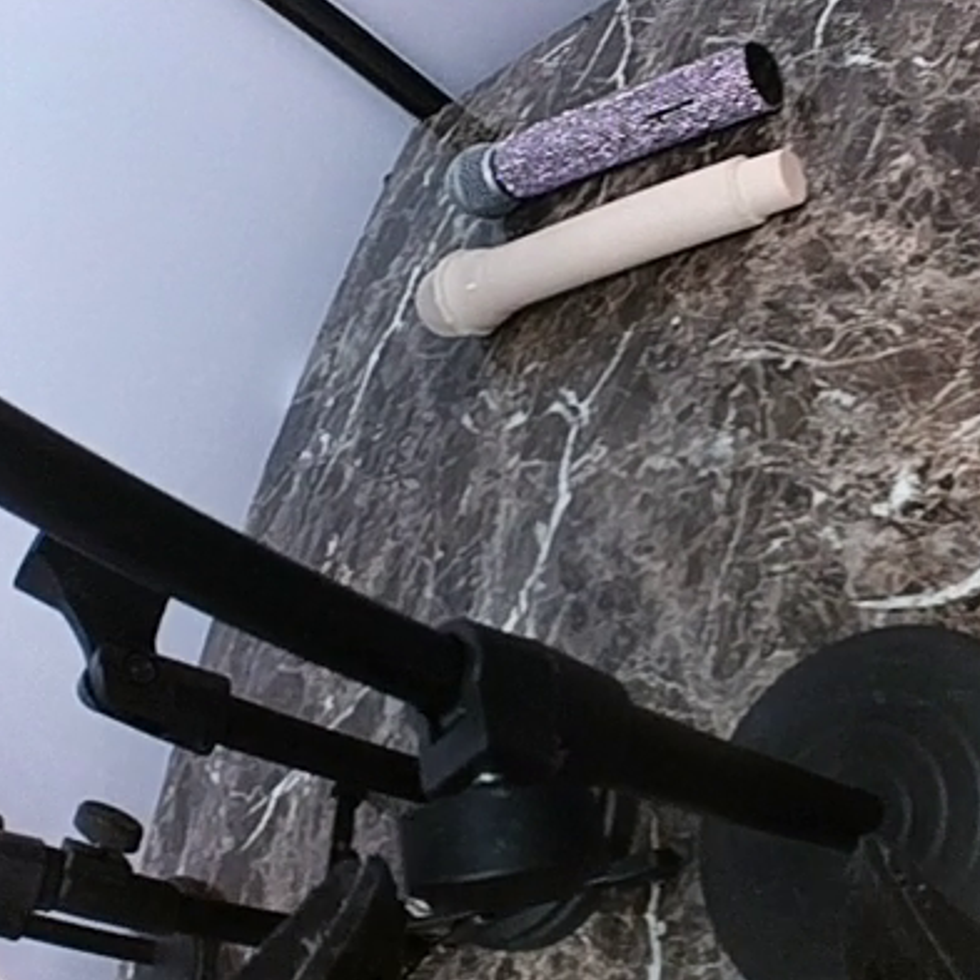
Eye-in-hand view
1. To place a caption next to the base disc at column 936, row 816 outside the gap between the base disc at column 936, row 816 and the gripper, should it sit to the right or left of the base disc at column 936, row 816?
right
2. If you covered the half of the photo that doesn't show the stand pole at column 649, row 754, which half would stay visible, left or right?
right
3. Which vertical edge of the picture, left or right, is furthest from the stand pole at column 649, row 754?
left
